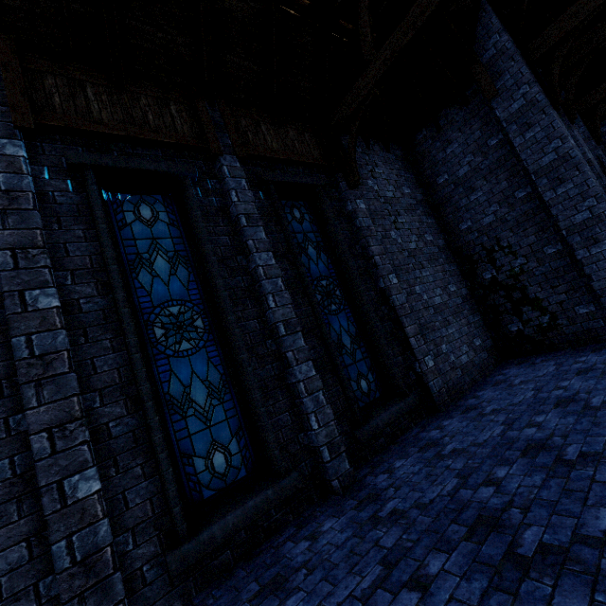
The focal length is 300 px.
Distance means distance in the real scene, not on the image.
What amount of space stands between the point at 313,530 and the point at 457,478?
186cm

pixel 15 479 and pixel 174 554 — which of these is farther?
pixel 174 554

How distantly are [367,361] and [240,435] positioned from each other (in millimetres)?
2998

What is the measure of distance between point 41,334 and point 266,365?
2.73 metres

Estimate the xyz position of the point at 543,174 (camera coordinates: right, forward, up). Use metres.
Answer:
(5.49, 6.93, 2.93)

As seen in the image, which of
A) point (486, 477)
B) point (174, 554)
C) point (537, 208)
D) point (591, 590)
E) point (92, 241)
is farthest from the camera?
point (537, 208)

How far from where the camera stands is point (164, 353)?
4184 mm

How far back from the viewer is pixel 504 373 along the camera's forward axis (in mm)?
7250

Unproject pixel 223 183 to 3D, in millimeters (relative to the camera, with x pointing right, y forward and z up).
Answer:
(-1381, 5293, 2092)

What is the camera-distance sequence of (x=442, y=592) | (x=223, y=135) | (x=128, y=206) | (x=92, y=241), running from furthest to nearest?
1. (x=223, y=135)
2. (x=128, y=206)
3. (x=92, y=241)
4. (x=442, y=592)

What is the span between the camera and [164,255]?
184 inches

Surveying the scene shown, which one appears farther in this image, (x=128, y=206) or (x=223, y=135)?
(x=223, y=135)

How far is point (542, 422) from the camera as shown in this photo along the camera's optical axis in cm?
424

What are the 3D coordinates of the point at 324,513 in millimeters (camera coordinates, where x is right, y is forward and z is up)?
(281, 3990, -2774)

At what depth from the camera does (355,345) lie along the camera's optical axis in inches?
244

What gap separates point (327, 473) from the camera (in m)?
4.41

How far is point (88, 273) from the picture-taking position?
12.5ft

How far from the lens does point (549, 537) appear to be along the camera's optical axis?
2.40 metres

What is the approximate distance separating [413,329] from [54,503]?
242 inches

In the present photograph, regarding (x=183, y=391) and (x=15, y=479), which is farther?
(x=183, y=391)

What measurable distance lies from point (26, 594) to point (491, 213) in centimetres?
1049

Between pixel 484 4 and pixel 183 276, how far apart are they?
372 inches

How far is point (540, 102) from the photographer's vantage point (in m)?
6.75
